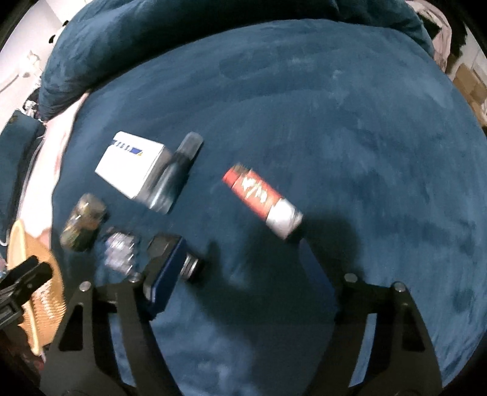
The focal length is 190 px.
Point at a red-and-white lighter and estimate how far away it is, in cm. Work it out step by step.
Position in the image: (281, 216)
Edges: (252, 210), (272, 188)
Apparent span = √((272 − 252)² + (210 − 188)²) = 30 px
True span ≈ 2.6 cm
Depth = focal length × true span ÷ apparent span = 190 × 2.6 ÷ 30 = 16.5 cm
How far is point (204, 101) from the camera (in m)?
0.24
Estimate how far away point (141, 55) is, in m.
0.36
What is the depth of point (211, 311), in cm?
14.5
